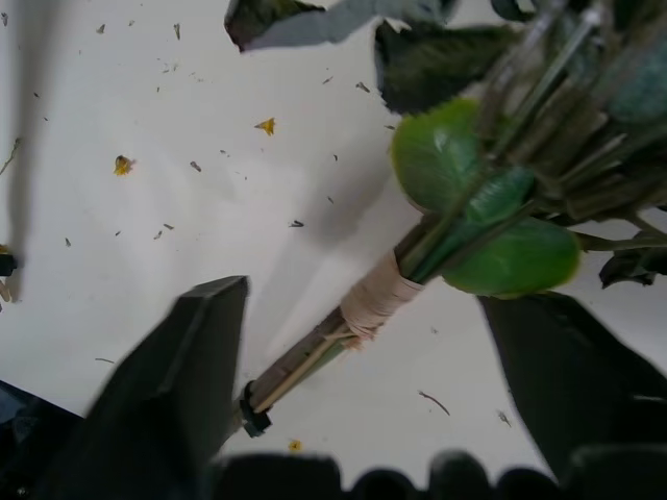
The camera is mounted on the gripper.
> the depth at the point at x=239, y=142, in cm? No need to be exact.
13 cm
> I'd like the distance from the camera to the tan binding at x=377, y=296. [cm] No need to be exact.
10 cm
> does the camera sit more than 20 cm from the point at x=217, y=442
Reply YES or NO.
NO
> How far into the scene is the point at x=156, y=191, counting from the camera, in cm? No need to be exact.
14 cm
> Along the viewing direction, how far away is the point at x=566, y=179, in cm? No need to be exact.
7 cm
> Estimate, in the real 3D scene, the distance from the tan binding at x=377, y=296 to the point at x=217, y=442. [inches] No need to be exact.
2 in
